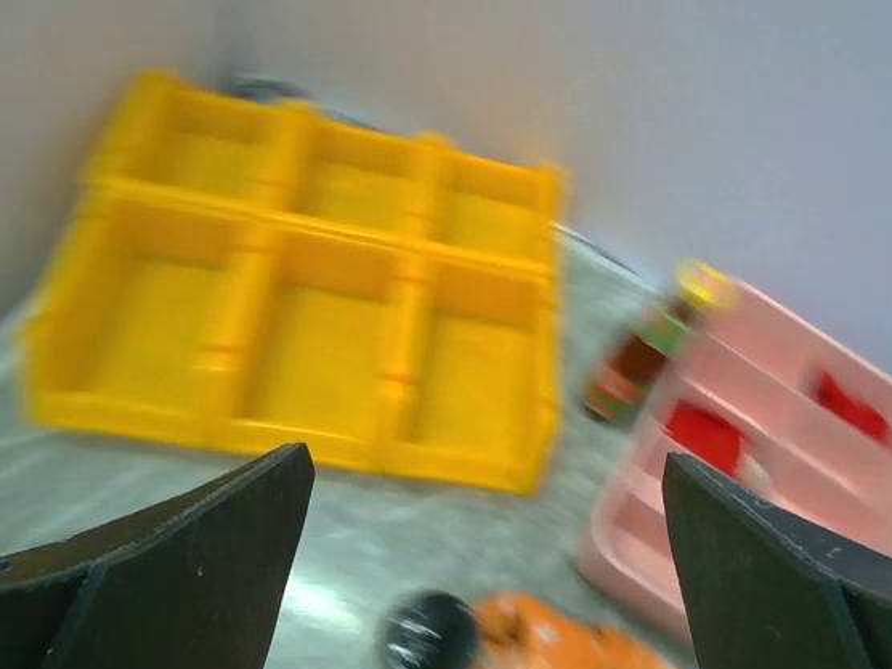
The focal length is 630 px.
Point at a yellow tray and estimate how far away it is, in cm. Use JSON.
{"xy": [332, 287], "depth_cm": 55.1}
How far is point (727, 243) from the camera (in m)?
0.605
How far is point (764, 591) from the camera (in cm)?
9.0
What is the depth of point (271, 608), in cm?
12.7
